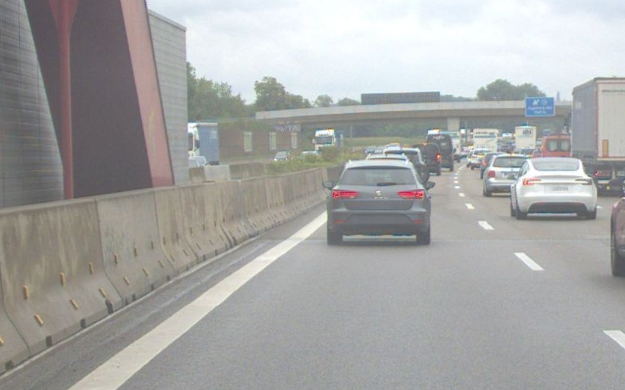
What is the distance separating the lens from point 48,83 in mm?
38824

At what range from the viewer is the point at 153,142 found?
127 feet

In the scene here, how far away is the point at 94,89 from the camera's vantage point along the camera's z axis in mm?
34383

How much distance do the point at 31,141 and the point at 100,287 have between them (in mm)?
15213

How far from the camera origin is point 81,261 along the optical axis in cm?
2099

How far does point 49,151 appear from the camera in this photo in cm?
3847

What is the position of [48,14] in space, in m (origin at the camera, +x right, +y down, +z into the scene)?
(-3.94, -2.68, 39.02)

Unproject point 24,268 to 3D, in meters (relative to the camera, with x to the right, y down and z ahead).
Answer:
(-1.98, 0.51, 18.02)

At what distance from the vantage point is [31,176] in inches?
1442

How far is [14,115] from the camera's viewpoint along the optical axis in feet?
115

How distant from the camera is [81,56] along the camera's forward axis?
3672 cm

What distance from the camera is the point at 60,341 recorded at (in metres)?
18.6

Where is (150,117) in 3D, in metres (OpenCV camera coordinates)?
(-2.35, -1.11, 38.06)

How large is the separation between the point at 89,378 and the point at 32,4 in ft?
67.0
